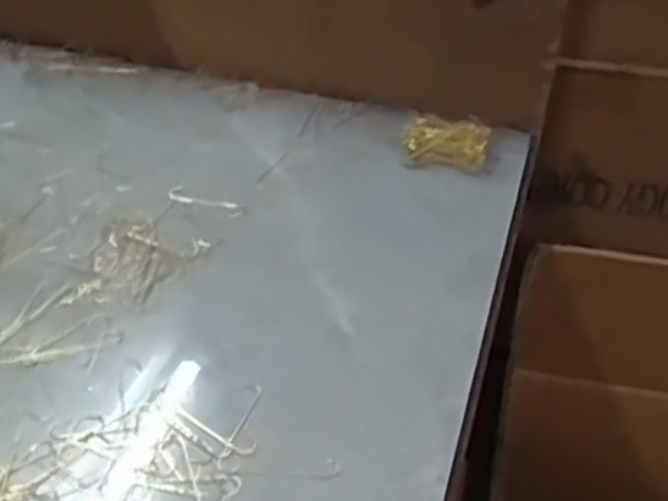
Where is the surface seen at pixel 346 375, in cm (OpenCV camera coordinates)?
(0.7, 7.6, 53.1)

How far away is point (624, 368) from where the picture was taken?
2.703ft

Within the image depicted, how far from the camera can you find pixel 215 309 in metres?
0.56

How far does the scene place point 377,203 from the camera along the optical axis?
67.1 centimetres

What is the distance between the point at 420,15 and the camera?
73.4cm

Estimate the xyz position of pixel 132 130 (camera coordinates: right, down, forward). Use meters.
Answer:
(-0.167, -0.100, 0.732)

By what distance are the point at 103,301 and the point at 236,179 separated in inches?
6.22

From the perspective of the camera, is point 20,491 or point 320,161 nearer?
point 20,491

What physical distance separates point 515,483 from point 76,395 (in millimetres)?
575

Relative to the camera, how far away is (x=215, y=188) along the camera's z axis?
2.229 ft

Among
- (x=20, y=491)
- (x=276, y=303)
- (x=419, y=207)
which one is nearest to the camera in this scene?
(x=20, y=491)

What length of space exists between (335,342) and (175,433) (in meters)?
0.12

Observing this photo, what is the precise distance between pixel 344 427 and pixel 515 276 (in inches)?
12.90

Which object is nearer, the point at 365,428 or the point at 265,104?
the point at 365,428

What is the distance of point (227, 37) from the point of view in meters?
0.89

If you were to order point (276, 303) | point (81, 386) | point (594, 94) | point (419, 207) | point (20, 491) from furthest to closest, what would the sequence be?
point (594, 94)
point (419, 207)
point (276, 303)
point (81, 386)
point (20, 491)

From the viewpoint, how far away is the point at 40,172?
2.286ft

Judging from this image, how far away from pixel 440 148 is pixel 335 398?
0.28 meters

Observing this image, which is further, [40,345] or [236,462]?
[40,345]

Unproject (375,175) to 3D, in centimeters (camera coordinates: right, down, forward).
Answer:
(3.4, -6.1, 70.9)

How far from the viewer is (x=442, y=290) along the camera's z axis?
57.9 cm

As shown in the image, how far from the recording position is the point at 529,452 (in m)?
0.91

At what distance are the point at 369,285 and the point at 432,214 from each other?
0.10 meters
